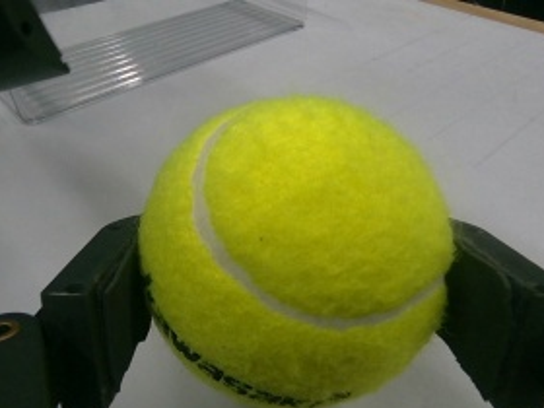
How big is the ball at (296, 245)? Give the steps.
True span: about 4.9 cm
Edges: (264, 99), (331, 403)
Span in the image = sqrt((331 - 264)^2 + (403 - 99)^2) = 311 px
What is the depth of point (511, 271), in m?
0.066
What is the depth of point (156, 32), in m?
0.353
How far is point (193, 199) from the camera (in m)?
0.061
